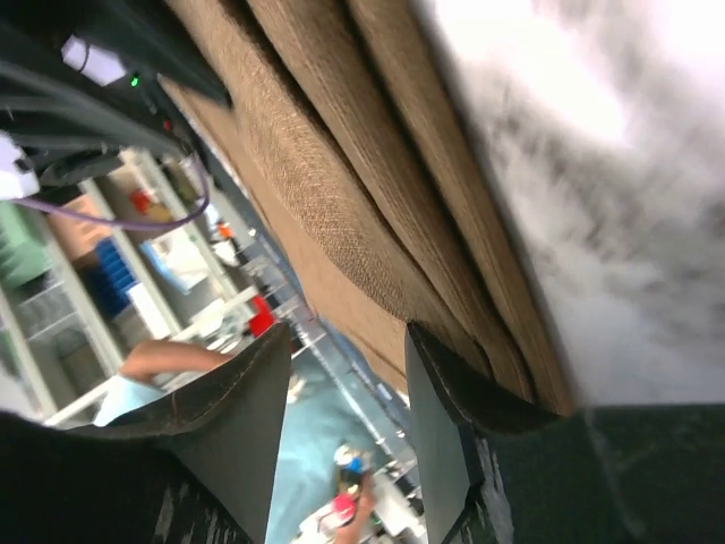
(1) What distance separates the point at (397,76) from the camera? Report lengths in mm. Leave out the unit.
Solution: 71
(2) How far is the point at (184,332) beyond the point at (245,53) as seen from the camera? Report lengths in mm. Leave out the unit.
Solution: 2100
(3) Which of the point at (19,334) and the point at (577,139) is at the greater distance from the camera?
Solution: point at (19,334)
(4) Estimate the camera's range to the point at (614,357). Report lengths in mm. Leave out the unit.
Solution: 71
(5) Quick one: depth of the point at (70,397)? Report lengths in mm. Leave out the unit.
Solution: 2125
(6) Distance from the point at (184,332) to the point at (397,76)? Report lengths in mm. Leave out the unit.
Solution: 2360
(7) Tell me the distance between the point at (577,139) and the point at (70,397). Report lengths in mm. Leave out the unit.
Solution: 2602
